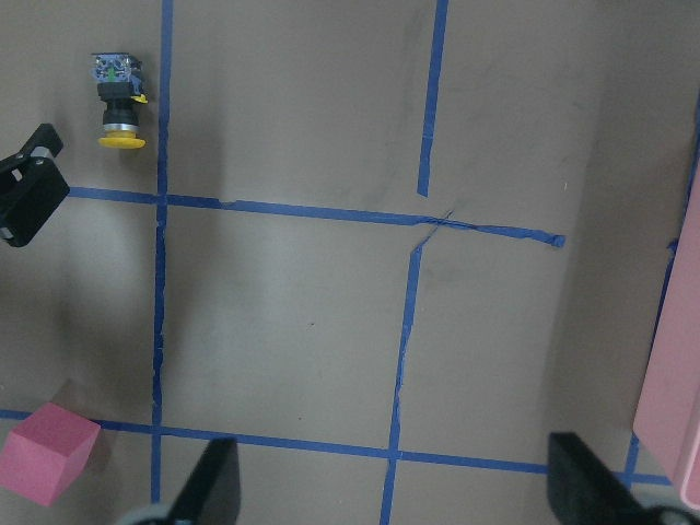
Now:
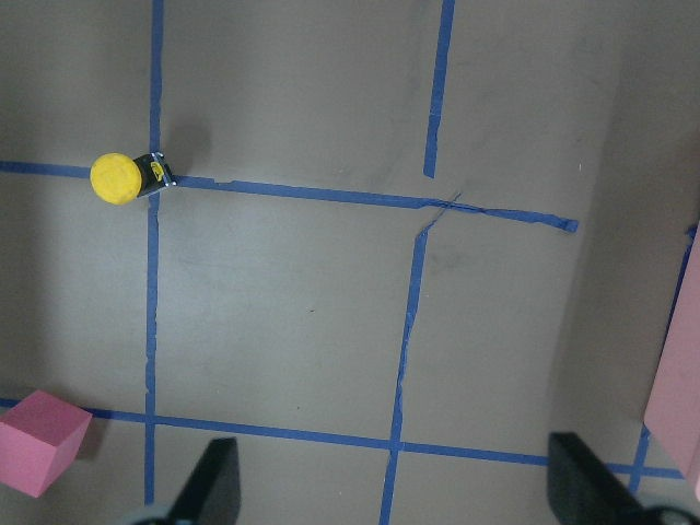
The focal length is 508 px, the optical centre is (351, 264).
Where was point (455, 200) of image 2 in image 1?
[448, 217]
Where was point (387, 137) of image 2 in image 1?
[382, 158]
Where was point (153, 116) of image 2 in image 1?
[161, 140]
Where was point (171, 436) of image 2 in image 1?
[177, 447]
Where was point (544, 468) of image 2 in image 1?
[538, 475]
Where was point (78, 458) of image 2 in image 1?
[88, 469]
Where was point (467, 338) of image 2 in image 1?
[461, 349]
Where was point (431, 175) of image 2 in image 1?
[424, 194]
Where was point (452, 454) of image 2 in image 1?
[448, 462]
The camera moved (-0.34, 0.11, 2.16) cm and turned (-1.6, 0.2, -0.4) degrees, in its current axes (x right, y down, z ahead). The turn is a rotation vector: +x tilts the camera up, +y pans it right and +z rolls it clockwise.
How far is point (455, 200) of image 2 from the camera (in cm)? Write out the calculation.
In image 1: (448, 217)
Lens distortion: small
Corrected for the turn = (448, 217) rotated by (1.6, -0.2, 0.4) degrees = (447, 203)
Disparity in x = 447 - 455 = -8 px, too small to triangulate
Estimated depth: about 44.7 cm
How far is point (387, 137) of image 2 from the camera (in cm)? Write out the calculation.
In image 1: (382, 158)
Lens distortion: small
Corrected for the turn = (382, 158) rotated by (1.6, -0.2, 0.4) degrees = (381, 143)
Disparity in x = 381 - 387 = -6 px, too small to triangulate
Estimated depth: about 43.9 cm
